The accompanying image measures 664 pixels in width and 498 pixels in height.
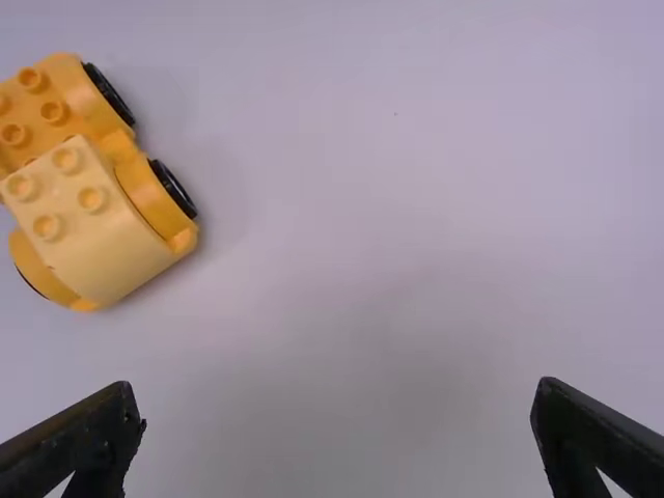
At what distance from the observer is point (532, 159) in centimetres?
18.2

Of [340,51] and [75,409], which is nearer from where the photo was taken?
[75,409]

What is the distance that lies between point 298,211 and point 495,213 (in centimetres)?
8.6

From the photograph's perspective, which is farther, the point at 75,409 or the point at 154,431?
the point at 154,431

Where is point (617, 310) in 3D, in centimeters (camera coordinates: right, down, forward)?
(12.3, 2.5, 17.5)

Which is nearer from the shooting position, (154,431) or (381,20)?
(154,431)

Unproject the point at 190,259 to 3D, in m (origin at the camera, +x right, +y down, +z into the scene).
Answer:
(-0.060, 0.003, 0.170)

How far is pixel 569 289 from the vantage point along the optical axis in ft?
0.57

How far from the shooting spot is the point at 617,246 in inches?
7.03

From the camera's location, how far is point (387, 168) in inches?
7.04

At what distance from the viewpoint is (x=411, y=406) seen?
0.17 metres

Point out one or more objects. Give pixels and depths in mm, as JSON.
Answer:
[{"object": "pale yellow brick", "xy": [68, 193], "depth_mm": 132}]

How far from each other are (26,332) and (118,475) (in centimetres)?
11.0

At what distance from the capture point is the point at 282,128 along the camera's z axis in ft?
0.59

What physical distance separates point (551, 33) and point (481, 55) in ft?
0.12

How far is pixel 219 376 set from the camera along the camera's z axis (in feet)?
0.54

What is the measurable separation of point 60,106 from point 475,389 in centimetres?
19.6

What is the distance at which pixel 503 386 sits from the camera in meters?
0.17
